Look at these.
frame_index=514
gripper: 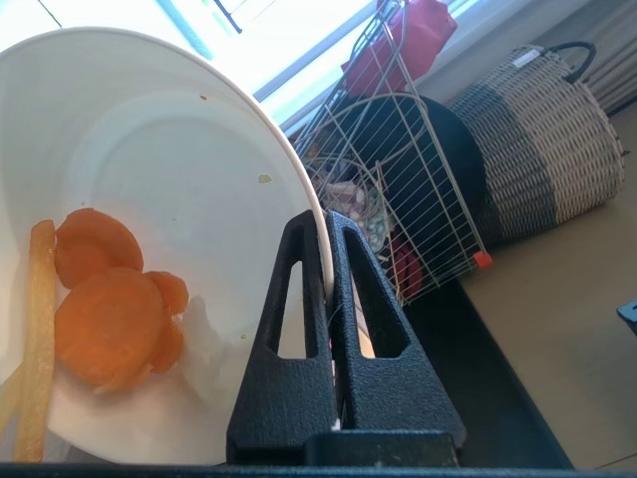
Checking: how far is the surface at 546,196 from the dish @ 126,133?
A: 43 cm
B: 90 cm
B: 90 cm
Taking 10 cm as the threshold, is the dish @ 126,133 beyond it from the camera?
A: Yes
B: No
A: Yes
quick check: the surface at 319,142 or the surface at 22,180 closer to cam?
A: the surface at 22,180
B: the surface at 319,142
A: the surface at 22,180
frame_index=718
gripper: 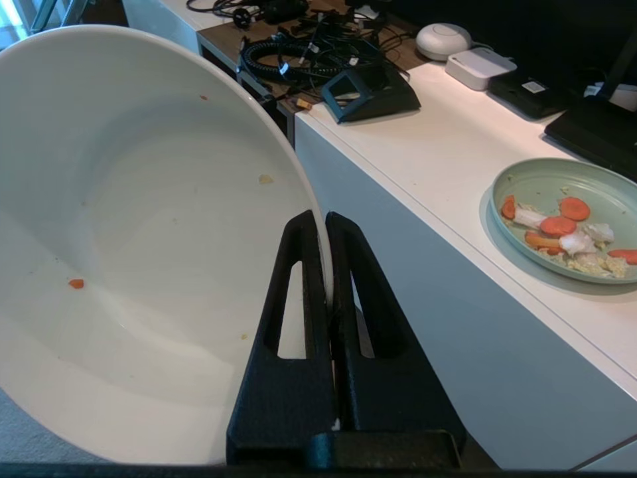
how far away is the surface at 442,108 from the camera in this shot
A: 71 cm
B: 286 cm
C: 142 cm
A: 71 cm
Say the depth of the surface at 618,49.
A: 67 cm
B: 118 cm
A: 67 cm
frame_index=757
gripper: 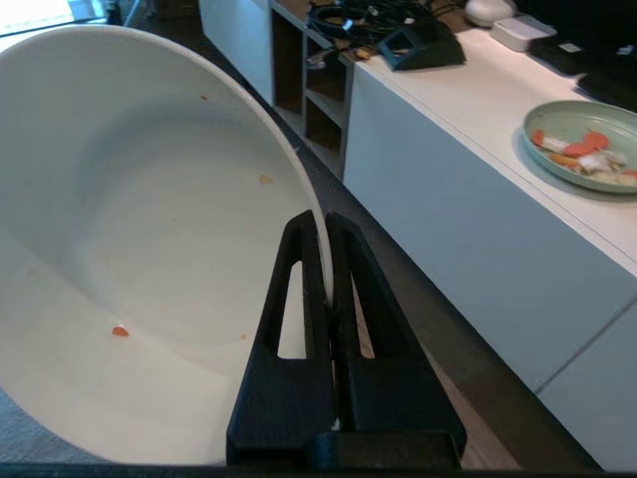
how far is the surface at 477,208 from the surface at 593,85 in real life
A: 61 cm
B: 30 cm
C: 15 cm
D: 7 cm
B: 30 cm
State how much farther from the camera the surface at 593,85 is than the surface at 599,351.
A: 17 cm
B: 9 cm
A: 17 cm
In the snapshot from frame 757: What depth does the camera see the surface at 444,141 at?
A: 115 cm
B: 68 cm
B: 68 cm
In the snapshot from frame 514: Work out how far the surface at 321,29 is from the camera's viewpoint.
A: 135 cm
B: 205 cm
A: 135 cm
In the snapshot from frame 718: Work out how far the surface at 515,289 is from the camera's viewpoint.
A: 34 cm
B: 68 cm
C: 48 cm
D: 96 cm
C: 48 cm
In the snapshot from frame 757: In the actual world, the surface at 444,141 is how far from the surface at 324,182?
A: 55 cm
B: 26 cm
A: 55 cm
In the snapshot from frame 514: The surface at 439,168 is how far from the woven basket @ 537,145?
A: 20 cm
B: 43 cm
A: 20 cm
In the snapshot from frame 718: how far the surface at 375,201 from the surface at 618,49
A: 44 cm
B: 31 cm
A: 44 cm
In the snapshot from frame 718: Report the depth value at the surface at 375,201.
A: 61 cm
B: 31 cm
A: 61 cm
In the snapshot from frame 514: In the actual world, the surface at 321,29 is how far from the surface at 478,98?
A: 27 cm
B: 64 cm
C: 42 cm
B: 64 cm
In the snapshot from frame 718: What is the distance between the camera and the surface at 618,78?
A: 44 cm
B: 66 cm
B: 66 cm
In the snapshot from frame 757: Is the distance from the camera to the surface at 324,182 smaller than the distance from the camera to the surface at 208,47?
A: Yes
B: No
A: Yes
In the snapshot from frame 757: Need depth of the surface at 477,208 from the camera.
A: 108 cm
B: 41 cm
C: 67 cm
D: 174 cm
C: 67 cm
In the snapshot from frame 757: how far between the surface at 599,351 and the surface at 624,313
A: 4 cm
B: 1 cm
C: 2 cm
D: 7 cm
D: 7 cm
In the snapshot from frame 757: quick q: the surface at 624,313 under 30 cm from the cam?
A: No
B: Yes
A: No
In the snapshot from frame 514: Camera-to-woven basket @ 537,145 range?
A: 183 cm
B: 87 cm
B: 87 cm
